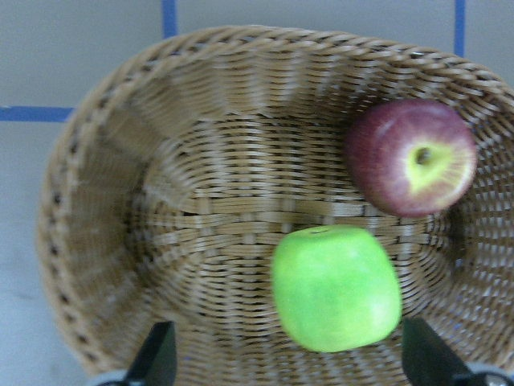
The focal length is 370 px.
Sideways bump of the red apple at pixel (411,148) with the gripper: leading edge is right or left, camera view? right
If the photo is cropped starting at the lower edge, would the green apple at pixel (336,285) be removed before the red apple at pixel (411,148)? yes
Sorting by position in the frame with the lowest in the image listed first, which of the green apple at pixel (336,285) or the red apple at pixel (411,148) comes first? the green apple
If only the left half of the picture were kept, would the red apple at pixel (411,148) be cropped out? yes
